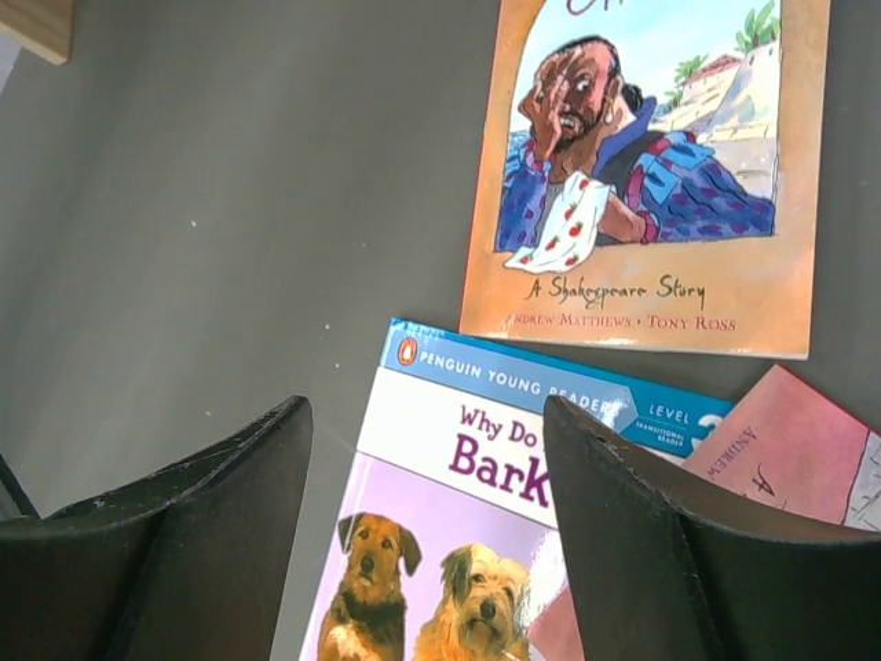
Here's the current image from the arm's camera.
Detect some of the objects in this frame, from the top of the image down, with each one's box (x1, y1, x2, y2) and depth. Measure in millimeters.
- orange Shakespeare book: [460, 0, 830, 359]; 201 mm
- purple dog book: [299, 321, 731, 661]; 225 mm
- pink book: [683, 366, 881, 530]; 173 mm

